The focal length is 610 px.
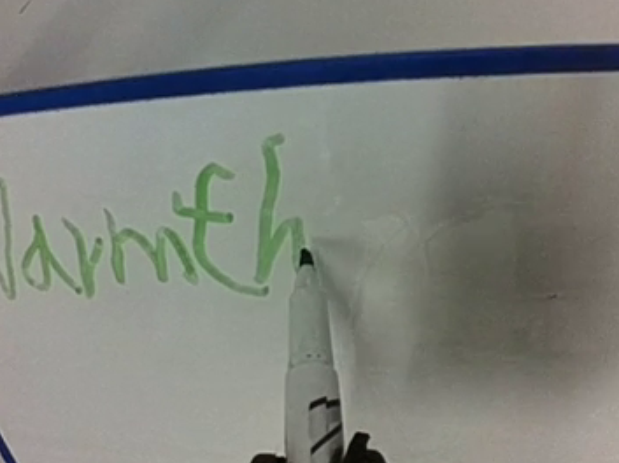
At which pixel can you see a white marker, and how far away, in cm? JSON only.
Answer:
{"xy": [311, 367], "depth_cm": 11.1}

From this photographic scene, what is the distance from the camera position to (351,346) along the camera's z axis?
157 millimetres

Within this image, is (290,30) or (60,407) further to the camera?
(290,30)

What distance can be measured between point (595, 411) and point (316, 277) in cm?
8.9

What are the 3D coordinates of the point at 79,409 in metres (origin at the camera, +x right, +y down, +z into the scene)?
(-0.080, 0.063, 0.196)

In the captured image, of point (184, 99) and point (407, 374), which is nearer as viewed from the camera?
point (184, 99)

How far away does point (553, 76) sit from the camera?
11.4 cm

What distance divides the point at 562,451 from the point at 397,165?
104mm

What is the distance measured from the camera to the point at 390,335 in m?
0.15

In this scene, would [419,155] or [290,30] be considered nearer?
[419,155]

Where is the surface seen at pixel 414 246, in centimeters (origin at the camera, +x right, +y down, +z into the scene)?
(2.4, 0.4, 13.9)

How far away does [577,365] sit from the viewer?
0.15 meters

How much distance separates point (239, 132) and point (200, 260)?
0.04 metres

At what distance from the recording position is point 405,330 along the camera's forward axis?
15.1 cm

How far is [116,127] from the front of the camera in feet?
0.46

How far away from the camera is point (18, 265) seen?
0.555 ft

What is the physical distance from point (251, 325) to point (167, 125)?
2.27 inches

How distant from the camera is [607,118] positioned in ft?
0.38
